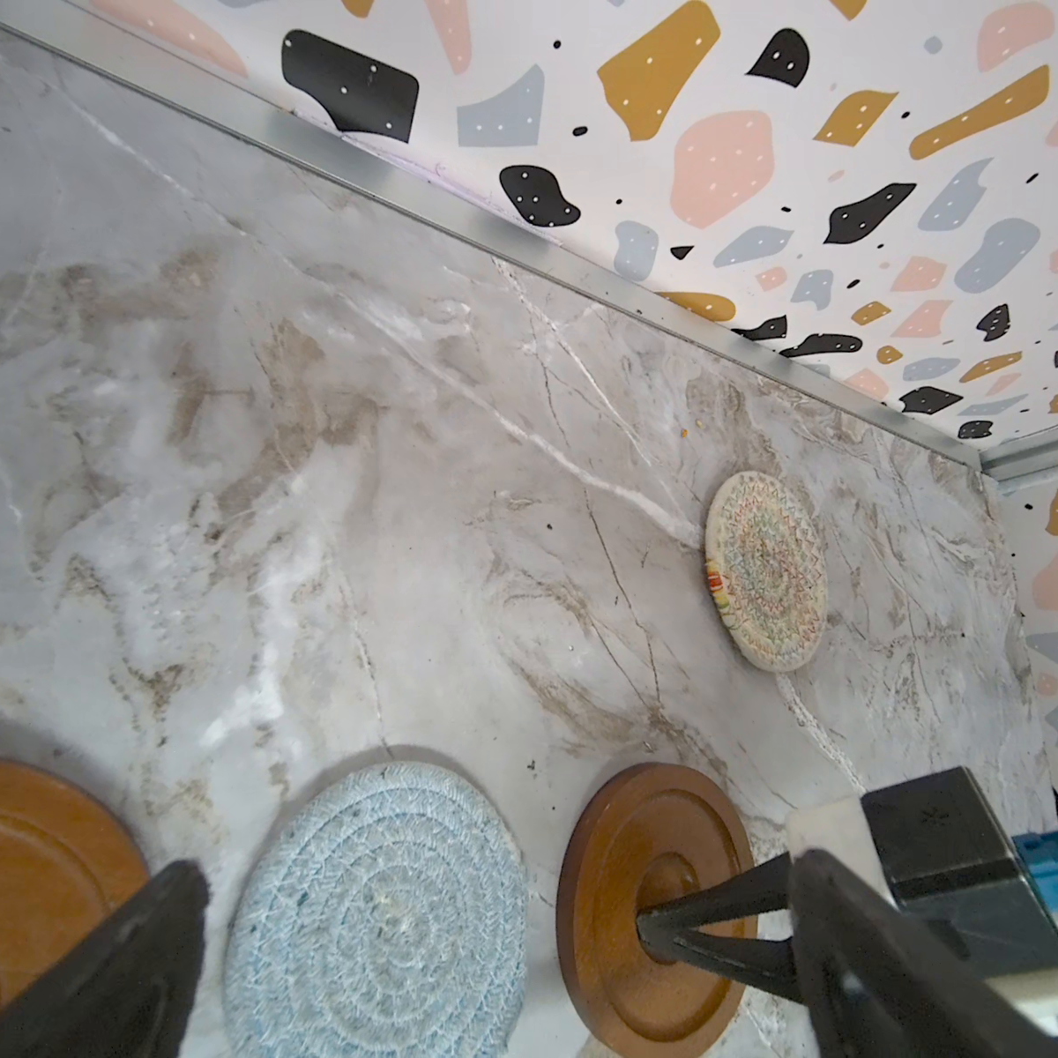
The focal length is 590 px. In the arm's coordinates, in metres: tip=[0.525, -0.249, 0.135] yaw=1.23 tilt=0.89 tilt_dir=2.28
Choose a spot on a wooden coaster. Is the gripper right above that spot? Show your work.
Wooden coaster: pixel (659, 843)
Where the gripper would land: (300, 821)
Offset right in the image: about 0.153 m
Offset up in the image: about -0.019 m
Image right, in the arm's axes = (cos(yaw), sin(yaw)) = (cos(1.23), sin(1.23)) = (0.334, 0.942)
Image up, in the arm's axes = (-sin(yaw), cos(yaw)) = (-0.942, 0.334)
Move = offset right * image right + offset up * image up = 0.153 * (0.334, 0.942) + (-0.019) * (-0.942, 0.334) = (0.069, 0.138) m
New position = tip + move = (0.525, -0.249) + (0.069, 0.138) = (0.594, -0.111) m
Distance to move = sqrt(0.069^2 + 0.138^2) = 0.154 m
Lined up (within 0.02 m)? 0.154 >= 0.02, so no
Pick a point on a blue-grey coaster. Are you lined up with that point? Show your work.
Blue-grey coaster: pixel (372, 960)
Where the gripper would land: (300, 821)
Offset right in the image: about 0.026 m
Offset up in the image: about -0.041 m
Image right, in the arm's axes = (cos(yaw), sin(yaw)) = (cos(1.23), sin(1.23)) = (0.334, 0.942)
Image up, in the arm's axes = (-sin(yaw), cos(yaw)) = (-0.942, 0.334)
Move = offset right * image right + offset up * image up = 0.026 * (0.334, 0.942) + (-0.041) * (-0.942, 0.334) = (0.047, 0.011) m
New position = tip + move = (0.525, -0.249) + (0.047, 0.011) = (0.572, -0.238) m
Distance to move = sqrt(0.047^2 + 0.011^2) = 0.048 m
Lined up (within 0.02 m)? 0.048 >= 0.02, so no
